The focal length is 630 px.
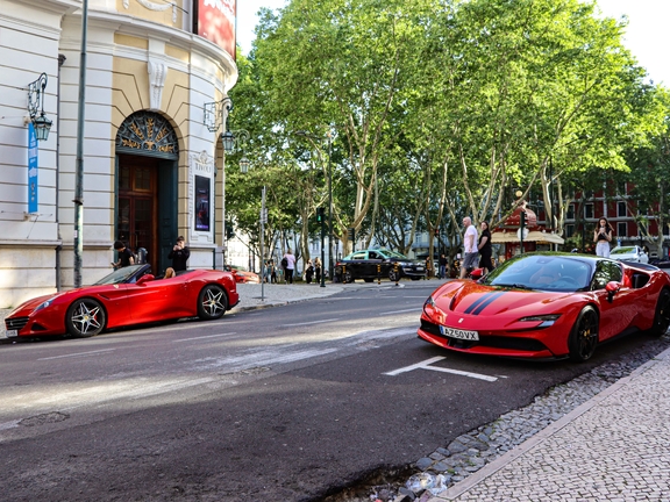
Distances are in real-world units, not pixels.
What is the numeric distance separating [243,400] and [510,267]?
420 cm

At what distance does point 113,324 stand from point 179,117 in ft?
34.2

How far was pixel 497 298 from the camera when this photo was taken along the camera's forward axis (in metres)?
6.75

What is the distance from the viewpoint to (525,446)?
3960mm

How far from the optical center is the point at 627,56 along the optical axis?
34133 millimetres

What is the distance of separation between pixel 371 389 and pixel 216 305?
7610 mm

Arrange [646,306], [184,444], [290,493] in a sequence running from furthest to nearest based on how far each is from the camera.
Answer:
[646,306], [184,444], [290,493]

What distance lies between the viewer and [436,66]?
3106 cm

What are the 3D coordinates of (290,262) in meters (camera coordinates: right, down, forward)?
(-2.40, 0.59, 33.59)

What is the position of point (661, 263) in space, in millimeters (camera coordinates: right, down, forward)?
(20888, 783, 39838)

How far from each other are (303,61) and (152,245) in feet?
45.8

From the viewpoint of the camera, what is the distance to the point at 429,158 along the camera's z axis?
37823mm

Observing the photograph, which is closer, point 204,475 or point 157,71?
point 204,475

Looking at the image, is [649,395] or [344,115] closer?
[649,395]

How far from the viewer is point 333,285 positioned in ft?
96.1

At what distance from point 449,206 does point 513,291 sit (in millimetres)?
37807

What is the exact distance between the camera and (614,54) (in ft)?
109

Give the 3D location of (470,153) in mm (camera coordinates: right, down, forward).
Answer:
(7430, -5324, 34214)

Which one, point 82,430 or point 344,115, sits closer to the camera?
point 82,430

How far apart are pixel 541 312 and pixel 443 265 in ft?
112

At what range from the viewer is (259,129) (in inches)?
1450

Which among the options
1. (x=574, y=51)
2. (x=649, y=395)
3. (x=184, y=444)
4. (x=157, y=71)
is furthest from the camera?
(x=574, y=51)

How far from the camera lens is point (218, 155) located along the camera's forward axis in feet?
79.6
